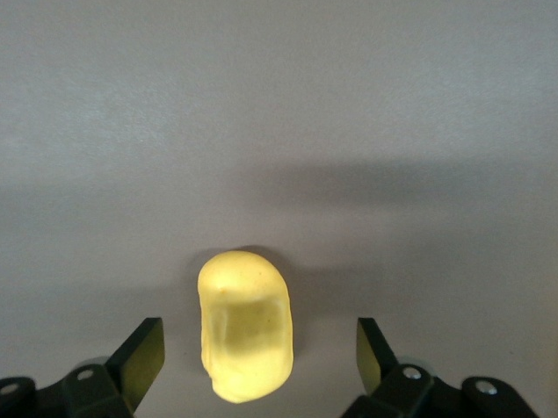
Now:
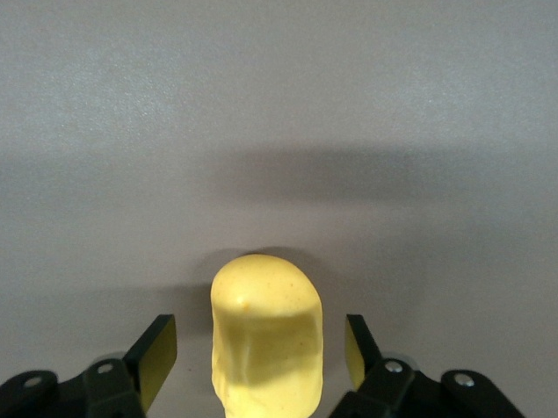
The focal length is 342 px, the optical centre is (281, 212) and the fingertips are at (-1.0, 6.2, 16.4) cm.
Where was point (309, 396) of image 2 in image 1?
[279, 365]
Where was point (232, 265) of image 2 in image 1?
[213, 260]
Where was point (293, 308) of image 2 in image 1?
[261, 291]
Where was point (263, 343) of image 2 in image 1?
[238, 322]
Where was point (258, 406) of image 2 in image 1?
[236, 373]
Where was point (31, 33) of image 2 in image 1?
[51, 82]
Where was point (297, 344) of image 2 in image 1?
[265, 321]
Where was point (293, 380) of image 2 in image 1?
[264, 351]
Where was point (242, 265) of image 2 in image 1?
[220, 259]
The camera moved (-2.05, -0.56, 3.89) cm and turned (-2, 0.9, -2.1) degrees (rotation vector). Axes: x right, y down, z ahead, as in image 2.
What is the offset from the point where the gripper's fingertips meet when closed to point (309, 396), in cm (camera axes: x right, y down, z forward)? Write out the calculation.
Same point in image 1: (279, 365)
Lens distortion: small
Without the rotation = (279, 365) rotated by (2, -0.9, 2.1) degrees = (268, 351)
Disparity in y = 351 - 396 = -45 px
Pixels from centre = 351 - 212 = 139 px
Depth = (focal length × move down - pixels from centre × move ahead) / disparity = (342 × (-0.56) - 139 × 3.89) / (-45) = (-191.52 - 540.71) / (-45) = -732.23 / (-45) = 16.3 cm
Right of the camera = (x - centre x) × depth / focal length = (309 - 281) × 16.3 / 342 = 1.3 cm
Down from the camera = (y - centre y) × depth / focal length = (396 - 212) × 16.3 / 342 = 8.8 cm
From the fingertips = (right, down, depth) - fingertips = (1.3, 8.8, 16.3) - (-1.0, 6.2, 16.4) = (2.3, 2.6, -0.1) cm
Between the fingers? no
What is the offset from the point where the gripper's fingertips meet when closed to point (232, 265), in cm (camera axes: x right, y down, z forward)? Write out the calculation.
Same point in image 1: (213, 260)
Lens distortion: small
Without the rotation = (213, 260) rotated by (2, -0.9, 2.1) degrees = (206, 245)
Disparity in x = 206 - 232 = -26 px
Pixels from centre = 206 - 281 = -75 px
Depth = (focal length × move right - pixels from centre × move ahead) / disparity = (342 × (-2.05) - (-75) × 3.89) / (-26) = (-701.1 - (-291.75)) / (-26) = -409.35 / (-26) = 15.7 cm
Right of the camera = (x - centre x) × depth / focal length = (232 - 281) × 15.7 / 342 = -2.2 cm
Down from the camera = (y - centre y) × depth / focal length = (265 - 212) × 15.7 / 342 = 2.4 cm
From the fingertips = (right, down, depth) - fingertips = (-2.2, 2.4, 15.7) - (-1.0, 6.2, 16.4) = (-1.2, -3.8, -0.7) cm
Between the fingers? no
